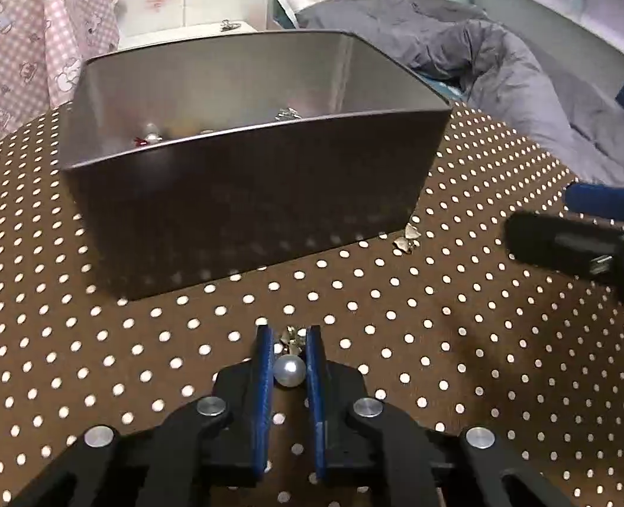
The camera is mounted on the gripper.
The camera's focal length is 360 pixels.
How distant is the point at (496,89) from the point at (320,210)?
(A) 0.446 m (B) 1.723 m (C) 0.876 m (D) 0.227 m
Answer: C
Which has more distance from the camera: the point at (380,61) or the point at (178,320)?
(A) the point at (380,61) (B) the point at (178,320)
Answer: A
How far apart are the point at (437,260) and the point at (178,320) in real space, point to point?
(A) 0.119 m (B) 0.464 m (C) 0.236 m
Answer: A
